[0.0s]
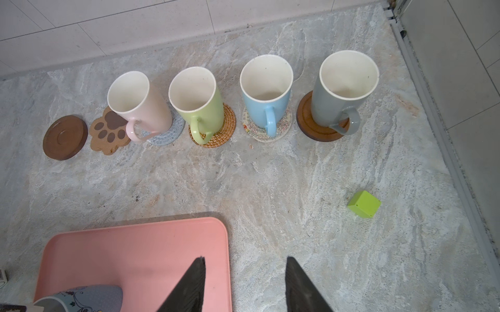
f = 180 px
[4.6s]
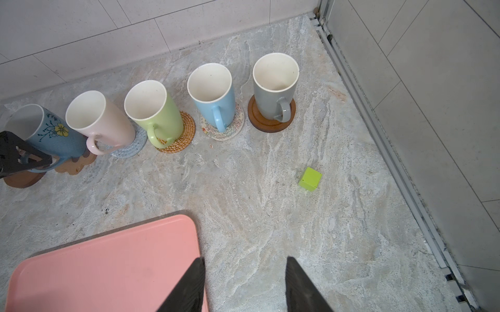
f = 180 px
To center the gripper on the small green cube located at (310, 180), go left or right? Right, judging by the image.
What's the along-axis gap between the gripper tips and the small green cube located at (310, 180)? 21.9 cm along the approach axis.
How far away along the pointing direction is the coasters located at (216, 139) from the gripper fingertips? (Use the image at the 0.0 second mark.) Close to 29.6 cm.
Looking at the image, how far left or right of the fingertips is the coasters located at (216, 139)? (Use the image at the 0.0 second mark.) My estimate is 5.8 cm left.
